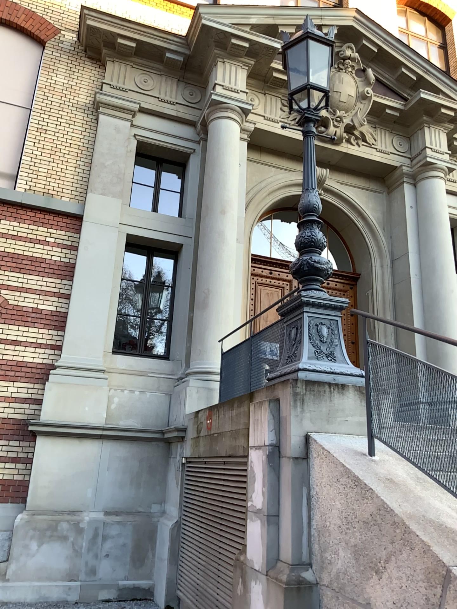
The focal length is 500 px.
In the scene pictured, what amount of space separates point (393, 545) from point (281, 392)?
1443 mm

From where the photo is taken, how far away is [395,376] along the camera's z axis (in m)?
3.28

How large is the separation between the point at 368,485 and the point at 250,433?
1.20m

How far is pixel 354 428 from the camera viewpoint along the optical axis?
3668mm

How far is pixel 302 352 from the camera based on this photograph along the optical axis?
13.4 feet

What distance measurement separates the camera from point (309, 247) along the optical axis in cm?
450

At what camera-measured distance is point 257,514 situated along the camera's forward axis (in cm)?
353

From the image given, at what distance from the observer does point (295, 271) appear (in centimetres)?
455

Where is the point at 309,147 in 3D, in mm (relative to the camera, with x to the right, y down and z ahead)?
(775, -1426, 4777)

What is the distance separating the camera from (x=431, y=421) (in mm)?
2924

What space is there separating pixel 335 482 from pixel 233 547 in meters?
1.70

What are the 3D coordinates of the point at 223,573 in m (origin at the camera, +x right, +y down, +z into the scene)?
(-0.03, 2.46, 4.51)

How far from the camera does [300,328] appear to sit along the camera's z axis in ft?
13.7

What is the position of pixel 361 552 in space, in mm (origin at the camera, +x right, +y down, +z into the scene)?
(755, 1429, 2840)

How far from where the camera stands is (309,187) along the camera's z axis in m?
4.74
